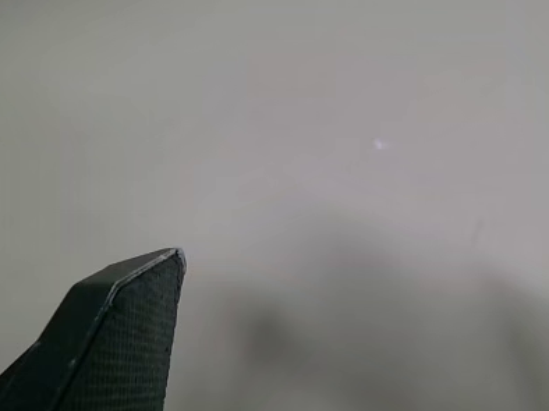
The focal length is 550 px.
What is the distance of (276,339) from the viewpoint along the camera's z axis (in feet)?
0.465

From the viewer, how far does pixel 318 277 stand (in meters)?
0.157

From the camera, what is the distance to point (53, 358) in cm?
6.4

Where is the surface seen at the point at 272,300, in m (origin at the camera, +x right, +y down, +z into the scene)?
(0.000, 0.026, 0.150)

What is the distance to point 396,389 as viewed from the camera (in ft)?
0.430

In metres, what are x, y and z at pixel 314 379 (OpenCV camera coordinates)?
(0.010, 0.043, 0.134)

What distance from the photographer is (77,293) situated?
0.246ft

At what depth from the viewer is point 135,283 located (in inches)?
3.20

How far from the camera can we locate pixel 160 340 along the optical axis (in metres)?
0.090

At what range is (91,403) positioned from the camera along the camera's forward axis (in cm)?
6.5

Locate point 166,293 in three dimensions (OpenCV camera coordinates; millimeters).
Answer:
(-18, 15, 94)

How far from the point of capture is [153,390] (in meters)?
0.084
